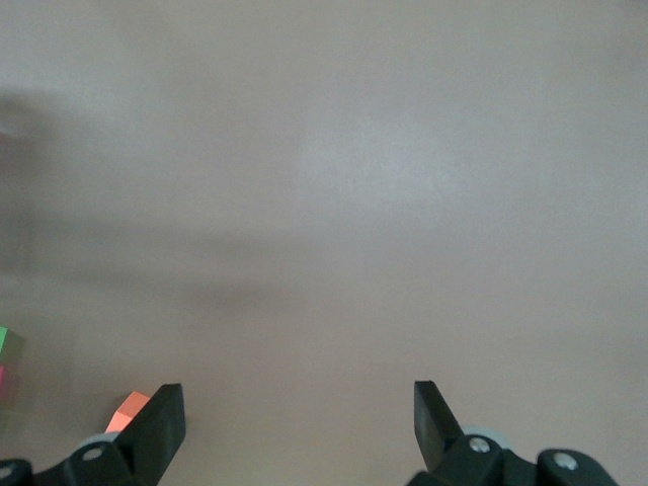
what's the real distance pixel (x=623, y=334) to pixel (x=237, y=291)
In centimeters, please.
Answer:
62.8 cm.
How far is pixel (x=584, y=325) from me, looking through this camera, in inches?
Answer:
24.8 in.
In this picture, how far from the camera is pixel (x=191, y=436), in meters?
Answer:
0.642 m.
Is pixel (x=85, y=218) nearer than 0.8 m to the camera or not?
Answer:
Yes.
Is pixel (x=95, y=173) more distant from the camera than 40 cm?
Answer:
Yes.
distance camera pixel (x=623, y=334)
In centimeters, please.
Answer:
63.4 cm.
